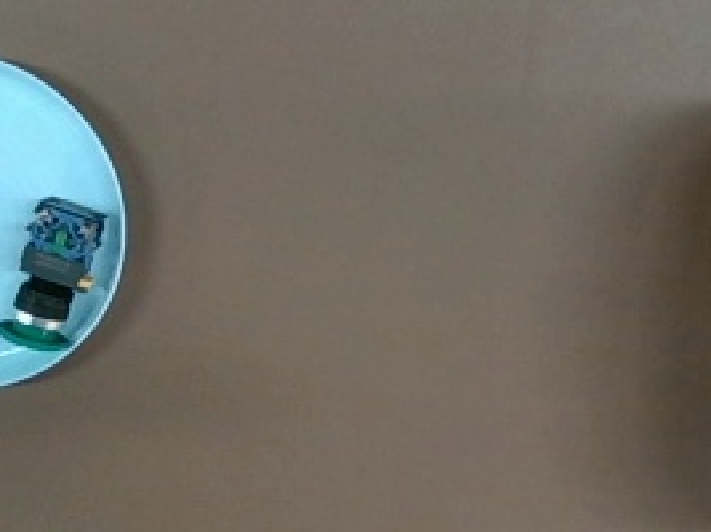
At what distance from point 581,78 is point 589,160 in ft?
0.150

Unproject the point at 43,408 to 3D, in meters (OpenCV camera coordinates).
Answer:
(-0.179, 0.082, 0.595)

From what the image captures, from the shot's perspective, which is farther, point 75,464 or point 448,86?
point 75,464

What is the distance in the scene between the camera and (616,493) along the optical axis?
614 mm

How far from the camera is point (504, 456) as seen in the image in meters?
0.607

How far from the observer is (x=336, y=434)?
60.2cm

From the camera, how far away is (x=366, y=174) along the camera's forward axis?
1.878 ft

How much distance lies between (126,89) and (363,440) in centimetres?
24.0

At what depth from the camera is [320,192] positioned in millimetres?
574

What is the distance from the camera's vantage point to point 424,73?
0.562 metres

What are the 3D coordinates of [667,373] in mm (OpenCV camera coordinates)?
(181, 63, 600)

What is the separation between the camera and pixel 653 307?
59.2 centimetres

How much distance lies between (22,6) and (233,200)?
152mm

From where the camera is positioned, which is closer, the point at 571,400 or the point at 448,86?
the point at 448,86

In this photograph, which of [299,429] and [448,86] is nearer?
[448,86]

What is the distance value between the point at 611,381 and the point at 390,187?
17.2 cm

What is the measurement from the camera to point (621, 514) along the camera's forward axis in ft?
2.022

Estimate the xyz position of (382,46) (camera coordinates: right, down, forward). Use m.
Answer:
(0.015, -0.119, 0.558)

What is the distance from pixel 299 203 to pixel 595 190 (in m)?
0.165

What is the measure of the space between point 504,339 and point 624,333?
0.069 meters

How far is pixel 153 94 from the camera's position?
561mm
